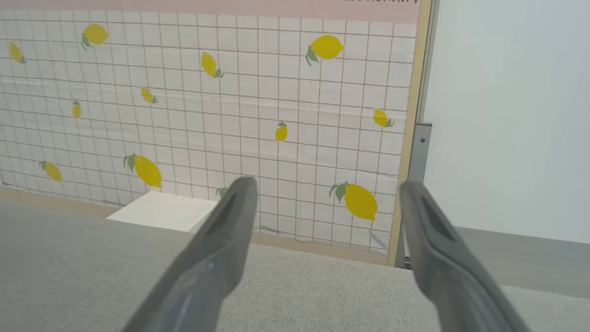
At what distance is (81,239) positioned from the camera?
417 millimetres

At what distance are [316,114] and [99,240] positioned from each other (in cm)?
53.2

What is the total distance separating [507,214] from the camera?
97.0 cm

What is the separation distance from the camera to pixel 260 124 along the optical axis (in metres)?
0.88

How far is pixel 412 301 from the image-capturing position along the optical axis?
33.3 cm

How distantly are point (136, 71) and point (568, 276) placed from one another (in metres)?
1.29

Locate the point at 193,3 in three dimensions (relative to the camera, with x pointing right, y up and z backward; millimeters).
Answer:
(-228, 369, -825)

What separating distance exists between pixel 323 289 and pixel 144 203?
0.76m

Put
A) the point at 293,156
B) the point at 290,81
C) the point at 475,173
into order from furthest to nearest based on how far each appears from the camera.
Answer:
1. the point at 475,173
2. the point at 293,156
3. the point at 290,81

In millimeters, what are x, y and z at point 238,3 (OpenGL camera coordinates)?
(-122, 359, -797)

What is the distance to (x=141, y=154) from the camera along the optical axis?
3.309 feet

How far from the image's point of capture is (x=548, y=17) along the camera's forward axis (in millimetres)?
796

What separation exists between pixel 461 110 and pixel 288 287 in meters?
0.76

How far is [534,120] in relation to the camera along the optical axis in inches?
34.44

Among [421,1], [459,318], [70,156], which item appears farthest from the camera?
[70,156]

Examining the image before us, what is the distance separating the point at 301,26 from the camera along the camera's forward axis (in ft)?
2.55

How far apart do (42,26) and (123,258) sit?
0.88 meters

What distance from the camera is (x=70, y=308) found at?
309mm

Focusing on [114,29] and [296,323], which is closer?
[296,323]

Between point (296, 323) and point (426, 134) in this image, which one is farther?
point (426, 134)

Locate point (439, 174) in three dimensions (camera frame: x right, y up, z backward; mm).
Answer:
(400, -23, -985)

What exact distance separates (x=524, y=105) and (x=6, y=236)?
3.379ft

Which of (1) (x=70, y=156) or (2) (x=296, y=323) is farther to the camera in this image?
(1) (x=70, y=156)
